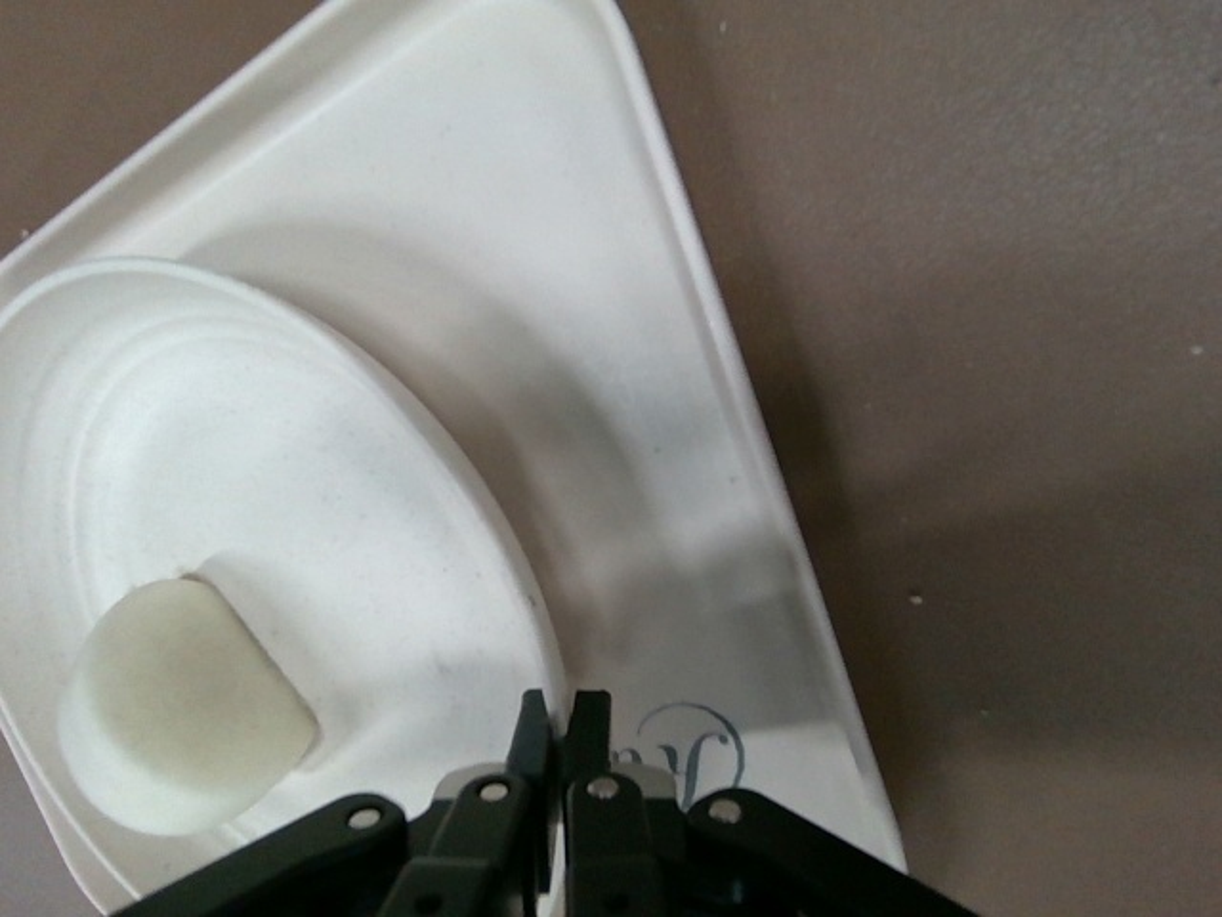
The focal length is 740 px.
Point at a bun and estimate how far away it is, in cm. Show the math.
Location: (182, 709)
Edge pixels: (99, 623), (243, 811)
Apparent size = √((243 − 99)² + (811 − 623)²) = 237 px
True size ≈ 6.2 cm
Depth = focal length × true size ÷ apparent size = 740 × 6.2 ÷ 237 = 19.4 cm
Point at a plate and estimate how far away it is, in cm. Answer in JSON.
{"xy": [134, 316], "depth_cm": 17.5}
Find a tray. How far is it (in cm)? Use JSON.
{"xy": [575, 268], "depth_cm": 14.2}
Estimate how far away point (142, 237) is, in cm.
18.8
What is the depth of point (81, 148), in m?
0.19
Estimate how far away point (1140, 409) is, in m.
0.11
